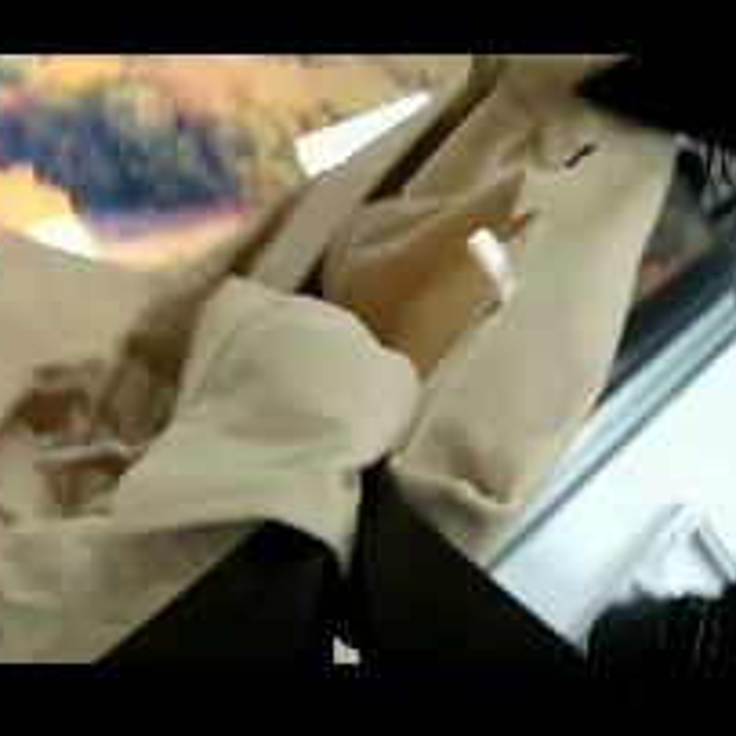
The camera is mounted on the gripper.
Estimate the extra distance from the camera to the surface at (734, 415) compared with the surface at (661, 589). (in millimeters) Tell me briefly.
Answer: That's about 124 mm.
How far is the surface at (687, 520) from where the picture was taken? (in millimeters) Tell me briefly.
Answer: Looks like 787 mm.
The surface at (690, 433) or the surface at (516, 560): which one is nearer the camera? Tell me briefly.
Answer: The surface at (516, 560), I think.
Depth to the surface at (705, 291), please. (in millimeters) Tell me briefly.
Answer: Around 907 mm.
How far away from the viewer does the surface at (650, 302) sit? (in millimeters) Tell me briefly.
Answer: Roughly 856 mm.
